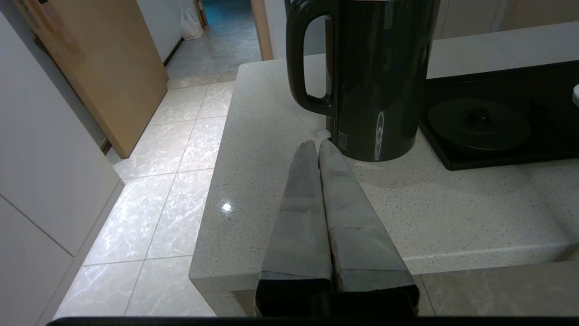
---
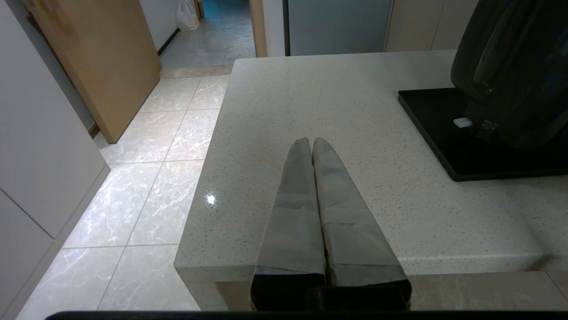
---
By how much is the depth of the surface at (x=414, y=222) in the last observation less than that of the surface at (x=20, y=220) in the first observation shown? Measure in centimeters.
81.2
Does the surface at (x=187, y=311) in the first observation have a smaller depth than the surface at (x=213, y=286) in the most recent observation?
no
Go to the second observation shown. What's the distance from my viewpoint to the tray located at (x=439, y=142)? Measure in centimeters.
46.7
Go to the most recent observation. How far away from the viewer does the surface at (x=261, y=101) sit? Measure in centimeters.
63.5
